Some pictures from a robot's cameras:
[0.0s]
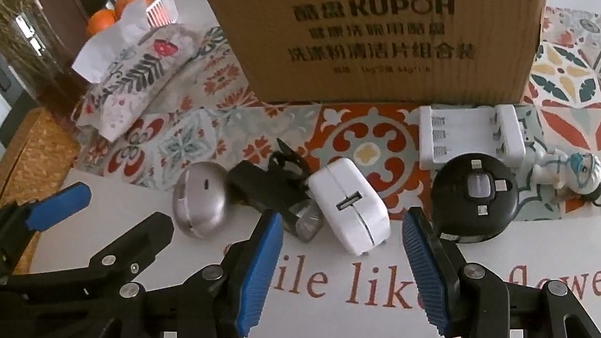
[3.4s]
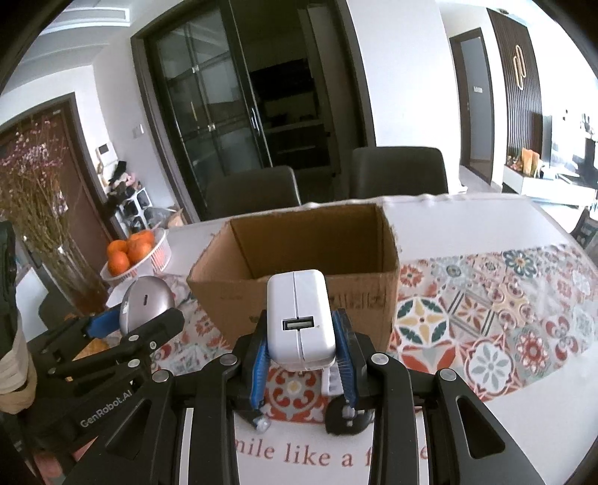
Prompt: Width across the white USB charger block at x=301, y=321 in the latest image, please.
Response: The white USB charger block at x=301, y=321 in the latest image is roughly 2.7 centimetres across.

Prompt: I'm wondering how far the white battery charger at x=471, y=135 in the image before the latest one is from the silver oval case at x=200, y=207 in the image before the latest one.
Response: Going straight from the silver oval case at x=200, y=207 in the image before the latest one to the white battery charger at x=471, y=135 in the image before the latest one covers 19.6 centimetres.

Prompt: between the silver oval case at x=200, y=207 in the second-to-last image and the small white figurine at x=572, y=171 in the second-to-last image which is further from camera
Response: From the camera's viewpoint, the farther of the silver oval case at x=200, y=207 in the second-to-last image and the small white figurine at x=572, y=171 in the second-to-last image is the silver oval case.

